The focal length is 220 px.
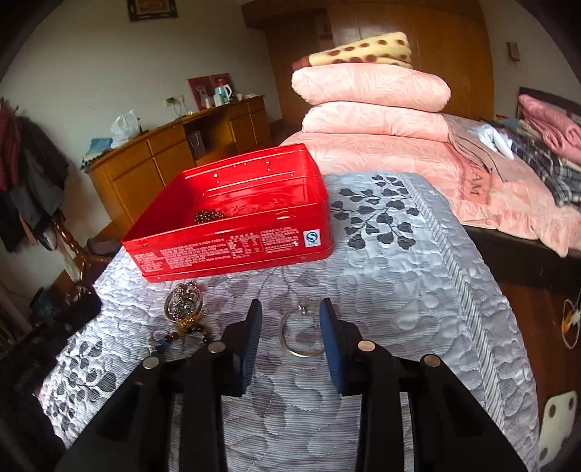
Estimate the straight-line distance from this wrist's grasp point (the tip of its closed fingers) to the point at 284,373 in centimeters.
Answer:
6.3

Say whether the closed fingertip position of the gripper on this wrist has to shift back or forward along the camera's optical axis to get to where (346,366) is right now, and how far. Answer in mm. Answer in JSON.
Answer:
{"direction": "back", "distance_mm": 61}

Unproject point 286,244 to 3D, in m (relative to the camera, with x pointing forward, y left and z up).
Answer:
(0.223, 0.004, 0.003)

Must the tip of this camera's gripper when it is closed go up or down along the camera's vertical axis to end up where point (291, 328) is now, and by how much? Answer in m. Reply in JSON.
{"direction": "down", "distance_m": 0.032}

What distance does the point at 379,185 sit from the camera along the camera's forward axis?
0.347 metres

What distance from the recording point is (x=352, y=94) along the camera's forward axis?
70.0cm

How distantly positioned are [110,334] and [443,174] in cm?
87.4

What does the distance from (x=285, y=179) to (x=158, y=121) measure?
2157mm

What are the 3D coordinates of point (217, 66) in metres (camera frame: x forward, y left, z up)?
(2.103, 0.969, 2.395)

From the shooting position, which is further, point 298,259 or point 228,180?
point 228,180

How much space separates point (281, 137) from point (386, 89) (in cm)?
255.1

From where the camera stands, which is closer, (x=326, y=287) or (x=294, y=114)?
(x=326, y=287)

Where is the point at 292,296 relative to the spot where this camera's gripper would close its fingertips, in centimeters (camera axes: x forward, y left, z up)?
(7.9, -0.1, -1.0)

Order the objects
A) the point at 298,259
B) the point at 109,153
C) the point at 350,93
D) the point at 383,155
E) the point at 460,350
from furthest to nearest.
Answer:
1. the point at 109,153
2. the point at 350,93
3. the point at 383,155
4. the point at 298,259
5. the point at 460,350

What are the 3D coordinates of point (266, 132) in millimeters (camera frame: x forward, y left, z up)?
(2679, 319, 1525)

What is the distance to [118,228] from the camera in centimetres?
148.9

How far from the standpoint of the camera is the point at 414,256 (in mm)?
214

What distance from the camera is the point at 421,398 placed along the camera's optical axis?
51mm

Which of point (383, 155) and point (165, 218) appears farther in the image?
point (383, 155)

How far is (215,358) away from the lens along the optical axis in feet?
0.225

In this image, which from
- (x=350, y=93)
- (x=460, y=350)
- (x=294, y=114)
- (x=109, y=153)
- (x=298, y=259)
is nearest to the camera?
(x=460, y=350)

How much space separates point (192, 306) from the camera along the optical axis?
0.704ft

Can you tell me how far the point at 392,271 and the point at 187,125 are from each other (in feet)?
7.151

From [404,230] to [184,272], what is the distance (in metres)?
0.271

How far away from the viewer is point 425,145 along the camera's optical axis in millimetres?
665

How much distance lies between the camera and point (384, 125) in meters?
0.733

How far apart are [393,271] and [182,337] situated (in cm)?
21.8
